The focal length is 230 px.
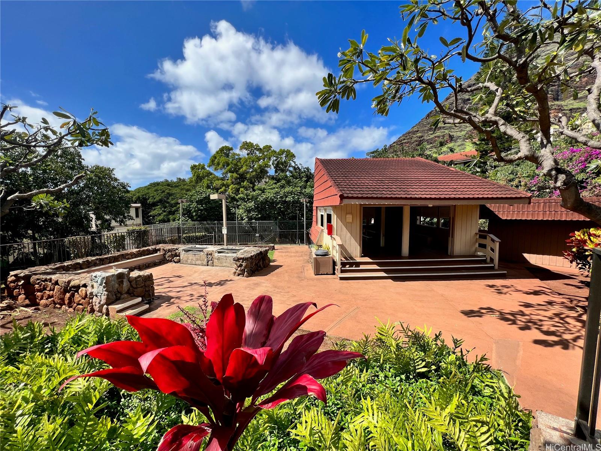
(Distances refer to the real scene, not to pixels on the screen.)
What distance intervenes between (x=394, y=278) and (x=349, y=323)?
3.83m

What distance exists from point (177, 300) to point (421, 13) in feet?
25.1

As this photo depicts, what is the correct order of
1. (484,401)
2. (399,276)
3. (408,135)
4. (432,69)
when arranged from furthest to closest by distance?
(408,135) > (399,276) > (432,69) > (484,401)

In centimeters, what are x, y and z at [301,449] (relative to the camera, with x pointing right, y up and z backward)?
(1, -145, -152)

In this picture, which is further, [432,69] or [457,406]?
[432,69]

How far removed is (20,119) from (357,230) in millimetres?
9289

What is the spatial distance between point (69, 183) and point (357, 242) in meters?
8.55

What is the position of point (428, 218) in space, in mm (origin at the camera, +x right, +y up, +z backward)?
(7751, 444, -14180)

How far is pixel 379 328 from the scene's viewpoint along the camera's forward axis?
2.79 metres

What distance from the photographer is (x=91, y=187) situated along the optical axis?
13281 mm

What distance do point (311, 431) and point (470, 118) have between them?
5.32 meters

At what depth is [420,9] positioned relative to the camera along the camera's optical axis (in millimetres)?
2930

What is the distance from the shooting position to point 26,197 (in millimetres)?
5078

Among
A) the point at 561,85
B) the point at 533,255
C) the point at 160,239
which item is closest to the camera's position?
the point at 561,85

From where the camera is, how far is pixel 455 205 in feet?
30.4

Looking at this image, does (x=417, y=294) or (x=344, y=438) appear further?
(x=417, y=294)

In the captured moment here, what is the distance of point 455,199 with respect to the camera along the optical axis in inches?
324

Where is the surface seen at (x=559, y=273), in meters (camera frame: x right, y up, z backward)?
(9.03, -1.66, -8.17)

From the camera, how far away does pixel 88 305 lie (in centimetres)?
571

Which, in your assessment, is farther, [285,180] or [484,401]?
[285,180]

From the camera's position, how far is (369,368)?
7.61 feet

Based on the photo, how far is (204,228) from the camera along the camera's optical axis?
17328mm

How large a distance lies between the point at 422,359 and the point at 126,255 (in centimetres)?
1182
